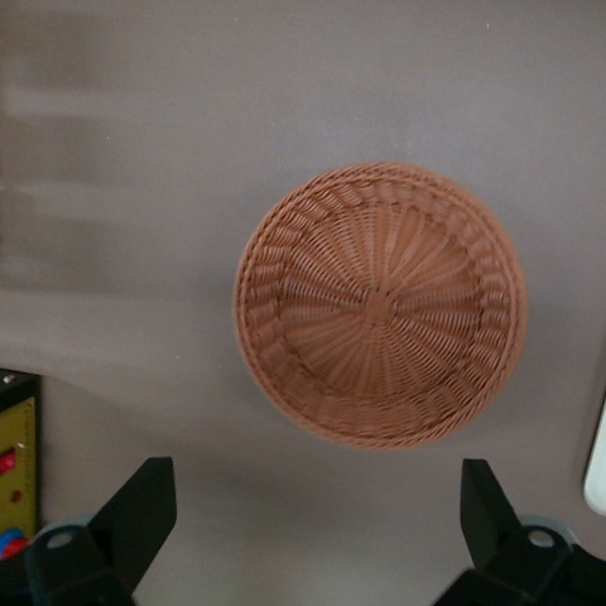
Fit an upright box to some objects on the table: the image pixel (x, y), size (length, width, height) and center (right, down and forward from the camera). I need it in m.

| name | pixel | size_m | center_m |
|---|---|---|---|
| brown wicker basket | [383, 304] | [0.283, 0.283, 0.060] | [0.078, 0.007, 0.512] |

